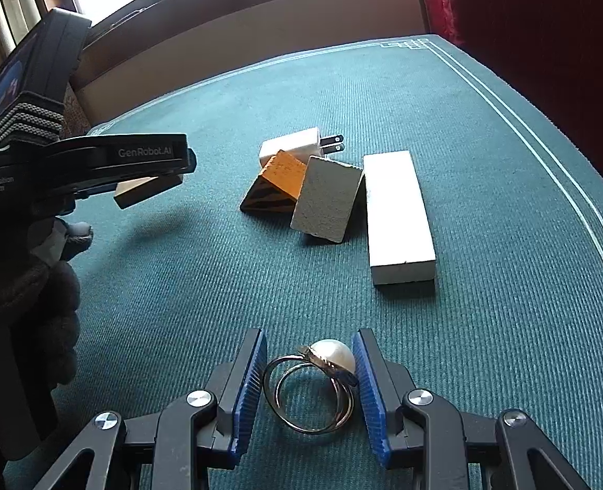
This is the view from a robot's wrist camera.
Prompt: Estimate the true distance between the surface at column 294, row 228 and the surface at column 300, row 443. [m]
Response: 0.109 m

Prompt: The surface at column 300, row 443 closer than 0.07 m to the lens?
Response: No

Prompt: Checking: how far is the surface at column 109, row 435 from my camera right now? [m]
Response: 0.057 m

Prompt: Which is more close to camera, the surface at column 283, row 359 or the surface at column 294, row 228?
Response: The surface at column 283, row 359

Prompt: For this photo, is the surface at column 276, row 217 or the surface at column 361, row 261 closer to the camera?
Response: The surface at column 361, row 261

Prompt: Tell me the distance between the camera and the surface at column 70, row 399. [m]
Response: 0.141 m

